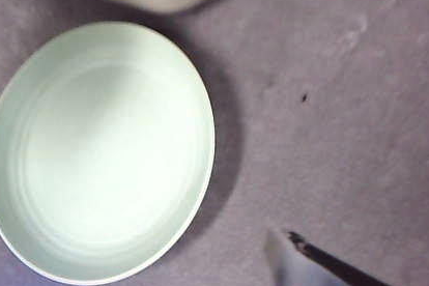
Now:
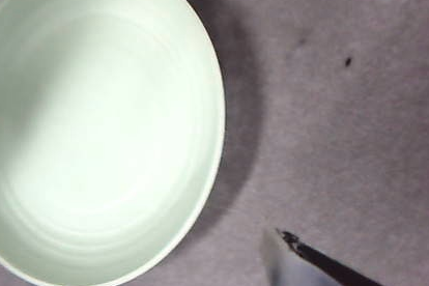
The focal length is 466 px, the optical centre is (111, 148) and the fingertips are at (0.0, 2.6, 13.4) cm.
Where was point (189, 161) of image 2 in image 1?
[186, 176]
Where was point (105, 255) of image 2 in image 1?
[117, 256]
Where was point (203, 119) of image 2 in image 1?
[198, 142]
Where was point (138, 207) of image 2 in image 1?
[144, 216]
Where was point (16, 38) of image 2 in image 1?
[43, 85]
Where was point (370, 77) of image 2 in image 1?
[321, 108]
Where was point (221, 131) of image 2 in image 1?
[211, 151]
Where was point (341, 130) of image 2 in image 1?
[302, 147]
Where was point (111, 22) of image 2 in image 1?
[124, 72]
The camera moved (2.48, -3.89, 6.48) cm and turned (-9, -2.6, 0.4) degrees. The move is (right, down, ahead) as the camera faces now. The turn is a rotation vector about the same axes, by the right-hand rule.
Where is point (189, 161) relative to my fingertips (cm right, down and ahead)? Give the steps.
In image 1: (186, 176)
Lens distortion: small
Without the rotation = (186, 176) rotated by (9, 2.6, -0.4) degrees = (208, 102)
Parallax in y = 102 − 161 = -59 px
Pixels from centre = 102 − 148 = -46 px
Depth = (focal length × move down − pixels from centre × move ahead) / parallax = (466 × (-3.89) − (-46) × 6.48) / (-59) = (-1812.74 − (-298.08)) / (-59) = -1514.66 / (-59) = 25.7 cm
Right of the camera = (x − centre x) × depth / focal length = (189 − 111) × 25.7 / 466 = 4.3 cm
Down from the camera = (y − centre y) × depth / focal length = (161 − 148) × 25.7 / 466 = 0.7 cm
From the fingertips = (right, down, depth) − fingertips = (4.3, 0.7, 25.7) − (0.0, 2.6, 13.4) = (4.3, -1.9, 12.3) cm
Would the fingertips close on that exact spot? no
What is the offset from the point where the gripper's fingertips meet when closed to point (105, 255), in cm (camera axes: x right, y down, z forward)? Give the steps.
In image 1: (117, 256)
Lens distortion: small
Without the rotation = (117, 256) rotated by (9, 2.6, -0.4) degrees = (138, 181)
Parallax in y = 181 − 255 = -74 px
Pixels from centre = 181 − 148 = 33 px
Depth = (focal length × move down − pixels from centre × move ahead) / parallax = (466 × (-3.89) − 33 × 6.48) / (-74) = (-1812.74 − 213.84) / (-74) = -2026.58 / (-74) = 27.4 cm
Right of the camera = (x − centre x) × depth / focal length = (105 − 111) × 27.4 / 466 = -0.4 cm
Down from the camera = (y − centre y) × depth / focal length = (255 − 148) × 27.4 / 466 = 6.3 cm
From the fingertips = (right, down, depth) − fingertips = (-0.4, 6.3, 27.4) − (0.0, 2.6, 13.4) = (-0.4, 3.7, 14.0) cm
Would the fingertips close on that exact spot? no
